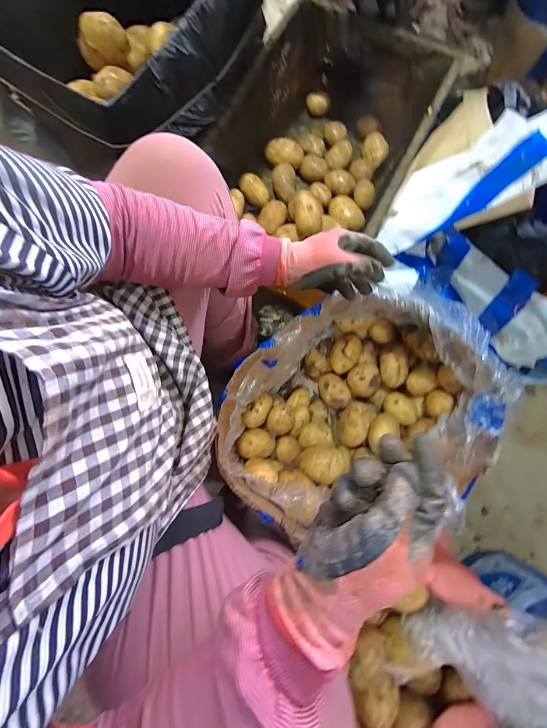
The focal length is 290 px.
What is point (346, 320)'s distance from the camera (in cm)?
61.7

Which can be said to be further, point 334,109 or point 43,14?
point 334,109

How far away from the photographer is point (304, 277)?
37.4 centimetres

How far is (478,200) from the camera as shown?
0.463 m

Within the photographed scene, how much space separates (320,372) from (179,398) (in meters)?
0.371

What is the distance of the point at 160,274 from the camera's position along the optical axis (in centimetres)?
34.8

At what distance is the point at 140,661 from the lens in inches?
11.51

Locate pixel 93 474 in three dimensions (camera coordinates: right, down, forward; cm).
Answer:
(-12.8, 7.7, 21.9)

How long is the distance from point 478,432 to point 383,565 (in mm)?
372

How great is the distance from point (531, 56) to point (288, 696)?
50.26 inches

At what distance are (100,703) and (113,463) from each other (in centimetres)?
22.3

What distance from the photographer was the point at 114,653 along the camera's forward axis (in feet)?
0.994

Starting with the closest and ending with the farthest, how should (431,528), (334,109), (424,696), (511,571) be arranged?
(431,528) < (424,696) < (511,571) < (334,109)

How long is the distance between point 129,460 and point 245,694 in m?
0.172

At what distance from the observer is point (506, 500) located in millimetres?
696

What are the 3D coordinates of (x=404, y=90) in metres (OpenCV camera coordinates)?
(0.329, -0.690, 0.685)

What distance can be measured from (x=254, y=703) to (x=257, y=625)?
1.41 inches

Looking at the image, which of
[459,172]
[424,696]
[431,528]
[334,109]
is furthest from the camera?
[334,109]

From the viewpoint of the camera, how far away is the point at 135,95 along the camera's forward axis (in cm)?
45.1

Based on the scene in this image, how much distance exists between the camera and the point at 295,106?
2.629 ft

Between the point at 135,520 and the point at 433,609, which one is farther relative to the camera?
the point at 433,609

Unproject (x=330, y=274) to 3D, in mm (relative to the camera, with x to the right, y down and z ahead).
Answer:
(75, -119, 372)

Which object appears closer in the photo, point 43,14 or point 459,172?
point 459,172
